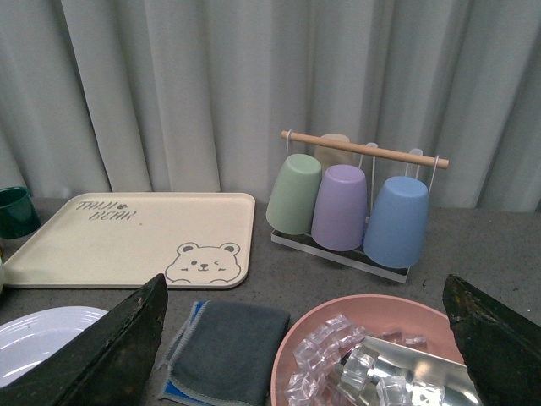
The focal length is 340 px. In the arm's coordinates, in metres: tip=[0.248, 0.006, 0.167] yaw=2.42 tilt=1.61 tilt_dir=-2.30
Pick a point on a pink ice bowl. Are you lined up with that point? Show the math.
Pink ice bowl: at (380, 313)
Spot straight below the gripper: below the picture
Offset right in the picture ~ 0.101 m
Offset up in the picture ~ 0.176 m
Picture right, in the arm's axes = (cos(yaw), sin(yaw)) = (cos(2.42), sin(2.42)) = (-0.751, 0.661)
Picture up, in the arm's axes = (-sin(yaw), cos(yaw)) = (-0.661, -0.751)
Move = offset right * picture right + offset up * picture up = 0.101 * (-0.751, 0.661) + 0.176 * (-0.661, -0.751) = (-0.192, -0.065) m
New position = tip + move = (0.248, 0.006) + (-0.192, -0.065) = (0.056, -0.059) m
Distance to move = sqrt((-0.192)**2 + (-0.065)**2) = 0.203 m
Lined up (within 0.02 m)? 0.203 >= 0.02, so no
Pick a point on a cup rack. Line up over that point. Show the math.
Cup rack: at (389, 154)
Spot straight below the gripper: below the picture
Offset right in the picture ~ 0.162 m
Offset up in the picture ~ 0.388 m
Picture right, in the arm's axes = (cos(yaw), sin(yaw)) = (cos(2.42), sin(2.42)) = (-0.751, 0.661)
Picture up, in the arm's axes = (-sin(yaw), cos(yaw)) = (-0.661, -0.751)
Move = offset right * picture right + offset up * picture up = 0.162 * (-0.751, 0.661) + 0.388 * (-0.661, -0.751) = (-0.378, -0.184) m
New position = tip + move = (0.248, 0.006) + (-0.378, -0.184) = (-0.130, -0.178) m
Distance to move = sqrt((-0.378)**2 + (-0.184)**2) = 0.420 m
Lined up before the move (within 0.02 m)? 0.420 >= 0.02, so no
